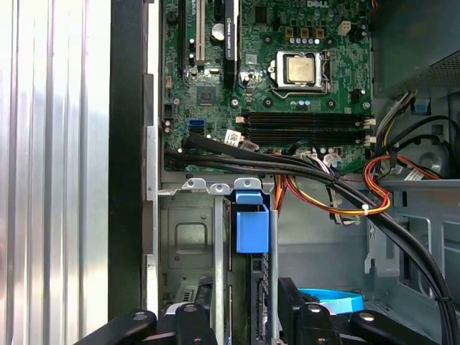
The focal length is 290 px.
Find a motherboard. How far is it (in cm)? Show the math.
Position in the image: (267, 75)
Opposite edges: (164, 85), (370, 85)
Size in pixels = 370 − 164 = 206 px
Physical size ≈ 24.4 cm
Depth = focal length × physical size / size in pixels = 290 × 24.4 / 206 = 34.3 cm
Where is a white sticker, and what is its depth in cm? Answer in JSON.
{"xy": [232, 136], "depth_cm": 25.6}
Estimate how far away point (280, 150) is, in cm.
32.1
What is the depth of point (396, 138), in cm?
32.3
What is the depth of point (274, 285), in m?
0.19
